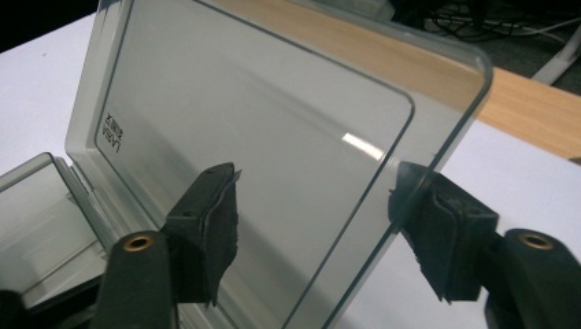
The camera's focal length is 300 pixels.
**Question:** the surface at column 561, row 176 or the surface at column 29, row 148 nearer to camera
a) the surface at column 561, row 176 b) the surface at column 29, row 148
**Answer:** a

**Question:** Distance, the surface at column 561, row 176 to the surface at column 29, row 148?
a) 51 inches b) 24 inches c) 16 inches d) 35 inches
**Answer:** c

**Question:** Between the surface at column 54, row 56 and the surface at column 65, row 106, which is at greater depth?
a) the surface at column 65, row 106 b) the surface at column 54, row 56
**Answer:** b

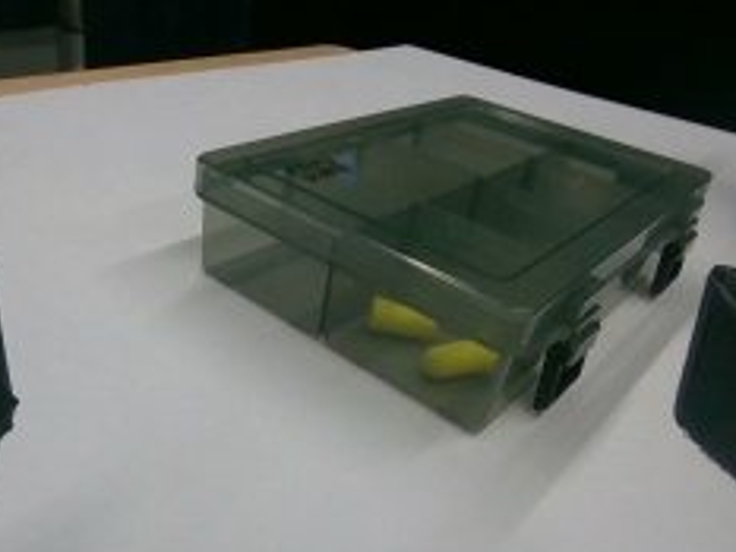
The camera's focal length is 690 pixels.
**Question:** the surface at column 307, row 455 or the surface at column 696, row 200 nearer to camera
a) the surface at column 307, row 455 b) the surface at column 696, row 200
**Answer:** a

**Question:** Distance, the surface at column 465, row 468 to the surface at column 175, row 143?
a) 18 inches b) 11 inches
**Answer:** b

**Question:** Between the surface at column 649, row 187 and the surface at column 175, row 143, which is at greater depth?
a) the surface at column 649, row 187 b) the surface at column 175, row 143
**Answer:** b

